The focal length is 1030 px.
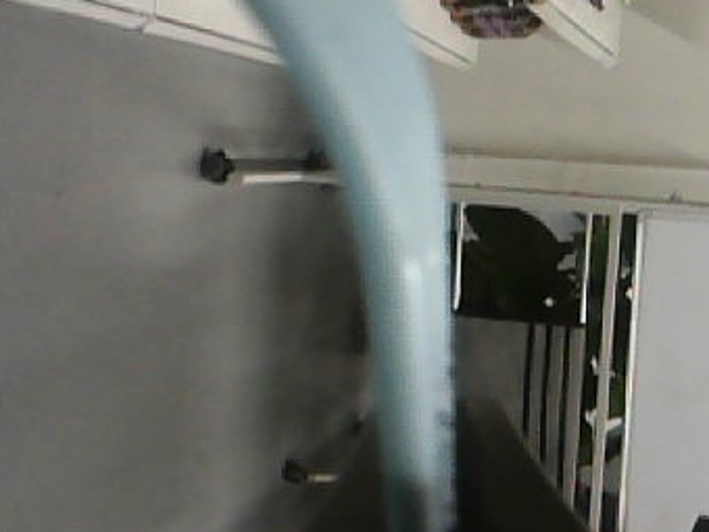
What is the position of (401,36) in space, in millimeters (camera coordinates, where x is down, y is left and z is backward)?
(-19, -4, -84)

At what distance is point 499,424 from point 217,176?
72.24 inches

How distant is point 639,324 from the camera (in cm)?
193.9

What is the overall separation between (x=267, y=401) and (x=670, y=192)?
97.1 cm

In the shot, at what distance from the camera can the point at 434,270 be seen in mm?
87

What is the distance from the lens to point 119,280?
5.440 feet

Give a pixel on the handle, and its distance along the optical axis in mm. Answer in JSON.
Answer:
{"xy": [355, 113], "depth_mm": 78}

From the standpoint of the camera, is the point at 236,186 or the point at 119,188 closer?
the point at 119,188

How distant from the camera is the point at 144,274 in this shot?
172.0cm

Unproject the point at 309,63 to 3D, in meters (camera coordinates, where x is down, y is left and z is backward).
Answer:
(-0.015, 0.003, -0.076)

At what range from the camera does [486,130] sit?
236.2 cm

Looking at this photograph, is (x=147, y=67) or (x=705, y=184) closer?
(x=147, y=67)

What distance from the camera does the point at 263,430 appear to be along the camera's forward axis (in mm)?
2167

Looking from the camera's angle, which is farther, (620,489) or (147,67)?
(620,489)

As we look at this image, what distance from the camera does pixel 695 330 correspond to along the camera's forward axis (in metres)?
1.899

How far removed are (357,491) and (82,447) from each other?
1.583m

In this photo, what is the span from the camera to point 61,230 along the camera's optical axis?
152.0cm

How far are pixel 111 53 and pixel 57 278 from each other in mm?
354
